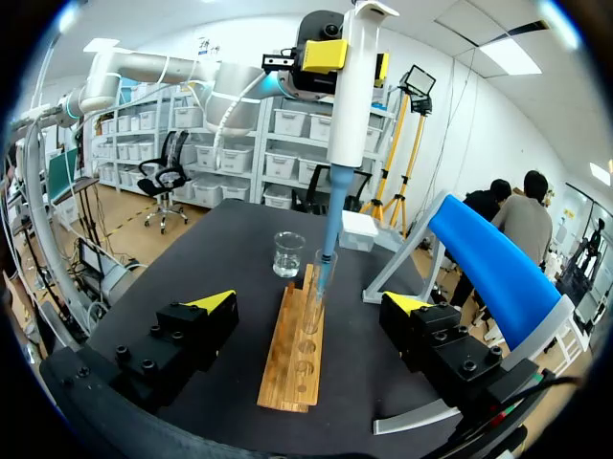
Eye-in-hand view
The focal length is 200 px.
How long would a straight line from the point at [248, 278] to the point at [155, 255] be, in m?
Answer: 1.51 m.
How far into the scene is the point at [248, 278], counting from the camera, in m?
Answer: 0.41 m.
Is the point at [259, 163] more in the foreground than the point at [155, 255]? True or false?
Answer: False.
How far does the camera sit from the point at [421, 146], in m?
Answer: 2.04 m.
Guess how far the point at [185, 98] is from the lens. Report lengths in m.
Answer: 1.86 m.
